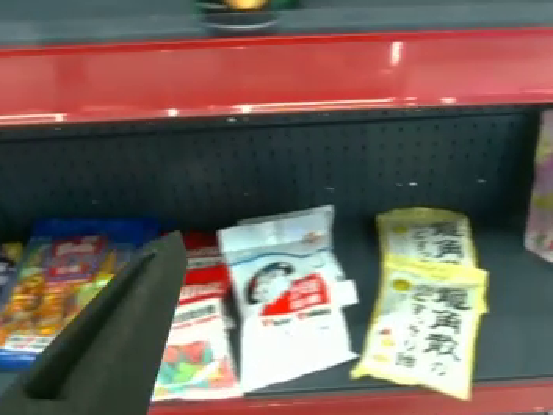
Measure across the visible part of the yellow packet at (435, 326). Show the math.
Physical span ~ 12.6 cm
Edges: (374, 315), (475, 334)
Span in pixels = sqrt((475 - 374)**2 + (334 - 315)**2) = 103 px
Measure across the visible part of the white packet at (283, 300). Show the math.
Physical span ~ 12.4 cm
Edges: (238, 309), (336, 290)
Span in pixels = sqrt((336 - 238)**2 + (309 - 290)**2) = 100 px
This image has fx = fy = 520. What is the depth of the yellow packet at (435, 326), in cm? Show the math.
Depth = focal length * physical span / span in pixels = 520 * 12.6 / 103 = 63.6 cm
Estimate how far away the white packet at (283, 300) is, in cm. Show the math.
Depth = focal length * physical span / span in pixels = 520 * 12.4 / 100 = 64.5 cm
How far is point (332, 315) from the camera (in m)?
0.637
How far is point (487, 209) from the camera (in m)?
0.790
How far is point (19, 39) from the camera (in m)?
0.279
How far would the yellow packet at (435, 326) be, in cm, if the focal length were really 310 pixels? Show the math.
Depth = focal length * physical span / span in pixels = 310 * 12.6 / 103 = 37.9 cm
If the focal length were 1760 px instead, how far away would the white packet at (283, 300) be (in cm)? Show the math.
Depth = focal length * physical span / span in pixels = 1760 * 12.4 / 100 = 218.2 cm
